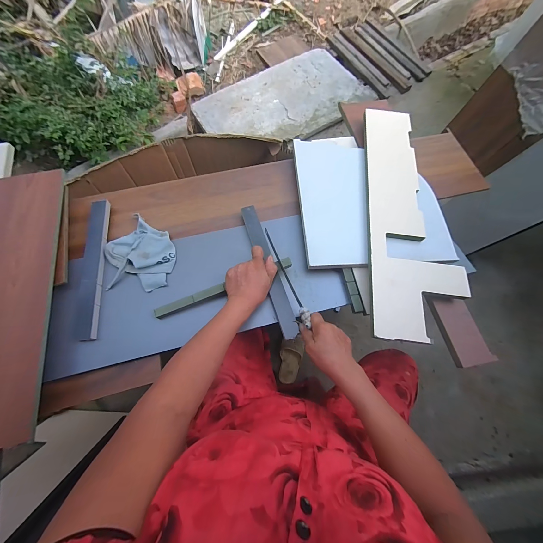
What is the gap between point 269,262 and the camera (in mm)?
483

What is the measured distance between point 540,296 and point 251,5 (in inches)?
98.83

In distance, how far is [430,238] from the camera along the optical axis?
52.3cm

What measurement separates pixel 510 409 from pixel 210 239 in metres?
1.291

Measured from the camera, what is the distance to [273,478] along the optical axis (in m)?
0.218

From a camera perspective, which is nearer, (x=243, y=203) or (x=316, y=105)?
(x=243, y=203)

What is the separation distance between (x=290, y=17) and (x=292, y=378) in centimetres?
246.0

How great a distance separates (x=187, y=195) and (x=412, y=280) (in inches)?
21.51

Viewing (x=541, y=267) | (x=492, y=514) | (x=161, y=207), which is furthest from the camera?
(x=541, y=267)

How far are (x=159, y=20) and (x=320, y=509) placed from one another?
84.74 inches

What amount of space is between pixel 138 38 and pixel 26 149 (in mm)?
888

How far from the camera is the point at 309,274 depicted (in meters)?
0.535

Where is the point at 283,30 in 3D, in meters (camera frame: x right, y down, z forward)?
(0.093, -1.797, 1.830)

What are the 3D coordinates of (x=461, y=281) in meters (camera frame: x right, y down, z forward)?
(0.367, 0.019, 0.475)

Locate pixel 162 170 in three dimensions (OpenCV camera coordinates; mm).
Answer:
(-327, -302, 736)

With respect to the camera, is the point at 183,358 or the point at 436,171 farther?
the point at 436,171

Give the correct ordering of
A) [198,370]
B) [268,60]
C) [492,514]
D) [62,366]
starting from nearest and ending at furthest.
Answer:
1. [198,370]
2. [62,366]
3. [492,514]
4. [268,60]

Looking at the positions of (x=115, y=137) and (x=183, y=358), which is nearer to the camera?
(x=183, y=358)

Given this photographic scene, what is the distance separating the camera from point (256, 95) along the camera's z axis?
1.461 m

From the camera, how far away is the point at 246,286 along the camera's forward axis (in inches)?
17.82

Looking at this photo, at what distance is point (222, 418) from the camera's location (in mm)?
420

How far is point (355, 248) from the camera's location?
1.697 feet

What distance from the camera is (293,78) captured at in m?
1.520
